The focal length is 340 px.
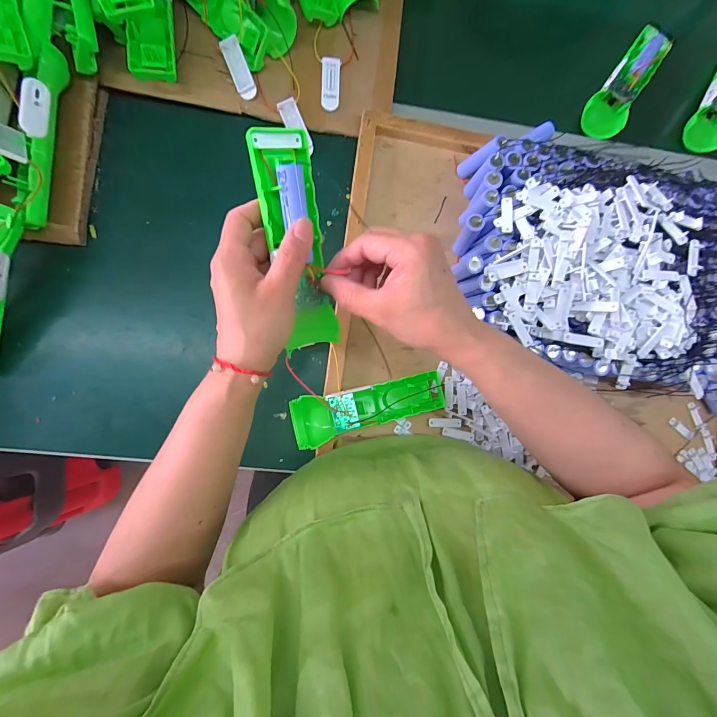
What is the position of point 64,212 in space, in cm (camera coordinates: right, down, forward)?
(-30.8, -15.3, 35.8)

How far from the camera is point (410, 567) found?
208 millimetres

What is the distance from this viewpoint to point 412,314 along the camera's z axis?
0.236m

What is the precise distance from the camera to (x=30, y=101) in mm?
314

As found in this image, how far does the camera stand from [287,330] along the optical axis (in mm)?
253

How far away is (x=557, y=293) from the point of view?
329 mm

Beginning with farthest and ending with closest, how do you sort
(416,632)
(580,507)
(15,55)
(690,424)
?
1. (690,424)
2. (15,55)
3. (580,507)
4. (416,632)

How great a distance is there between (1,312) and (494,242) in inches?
19.33

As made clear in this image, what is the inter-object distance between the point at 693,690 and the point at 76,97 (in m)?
0.623

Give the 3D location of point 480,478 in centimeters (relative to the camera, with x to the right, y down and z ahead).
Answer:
(9.2, 9.1, 25.9)

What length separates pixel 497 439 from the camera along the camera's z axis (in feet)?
1.283

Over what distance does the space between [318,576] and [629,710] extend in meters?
0.141

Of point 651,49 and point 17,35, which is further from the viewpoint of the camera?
point 651,49

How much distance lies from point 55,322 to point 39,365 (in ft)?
0.156

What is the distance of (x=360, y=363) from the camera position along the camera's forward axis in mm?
386

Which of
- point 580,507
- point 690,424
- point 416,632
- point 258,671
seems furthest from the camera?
point 690,424

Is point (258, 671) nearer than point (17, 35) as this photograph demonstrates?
Yes

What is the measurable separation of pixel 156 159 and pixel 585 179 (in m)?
0.462

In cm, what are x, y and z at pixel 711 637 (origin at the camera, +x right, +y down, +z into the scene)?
(14.0, 11.1, 13.6)

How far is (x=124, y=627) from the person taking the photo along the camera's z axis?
19.6cm

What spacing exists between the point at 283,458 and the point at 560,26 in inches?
46.28

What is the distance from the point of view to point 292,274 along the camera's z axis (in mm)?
240

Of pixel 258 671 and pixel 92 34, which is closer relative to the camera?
pixel 258 671
